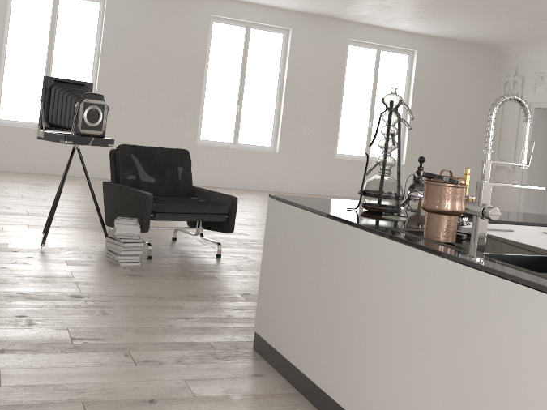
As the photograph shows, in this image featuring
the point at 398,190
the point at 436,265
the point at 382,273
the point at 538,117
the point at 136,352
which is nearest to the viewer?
the point at 436,265

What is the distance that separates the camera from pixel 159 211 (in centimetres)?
638

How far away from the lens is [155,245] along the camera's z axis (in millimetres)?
7155

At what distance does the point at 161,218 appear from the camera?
6.41 m

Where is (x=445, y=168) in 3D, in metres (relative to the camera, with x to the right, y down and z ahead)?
(4.02, -0.86, 16.66)

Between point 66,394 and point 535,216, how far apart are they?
2.98 metres

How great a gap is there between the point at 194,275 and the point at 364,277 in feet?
10.3

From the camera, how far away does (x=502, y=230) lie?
399cm

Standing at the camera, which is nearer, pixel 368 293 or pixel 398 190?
pixel 368 293

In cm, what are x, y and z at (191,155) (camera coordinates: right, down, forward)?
(-164, -100, 1440)

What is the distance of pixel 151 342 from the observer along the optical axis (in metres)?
4.11

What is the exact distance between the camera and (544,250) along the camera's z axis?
2856mm

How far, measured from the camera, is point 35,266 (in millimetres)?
5697

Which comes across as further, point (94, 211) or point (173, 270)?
point (94, 211)

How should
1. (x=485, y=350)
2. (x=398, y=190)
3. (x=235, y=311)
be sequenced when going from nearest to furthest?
(x=485, y=350), (x=398, y=190), (x=235, y=311)

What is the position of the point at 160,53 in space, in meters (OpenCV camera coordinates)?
(-2.21, -2.97, 13.89)

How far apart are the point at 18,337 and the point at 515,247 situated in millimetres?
2617

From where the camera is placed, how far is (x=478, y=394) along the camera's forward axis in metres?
2.32

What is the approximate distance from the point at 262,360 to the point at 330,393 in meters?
0.80

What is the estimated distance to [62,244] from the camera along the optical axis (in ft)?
22.0

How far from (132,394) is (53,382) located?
0.37m

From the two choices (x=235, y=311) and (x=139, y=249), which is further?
(x=139, y=249)

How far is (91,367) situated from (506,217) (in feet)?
8.11
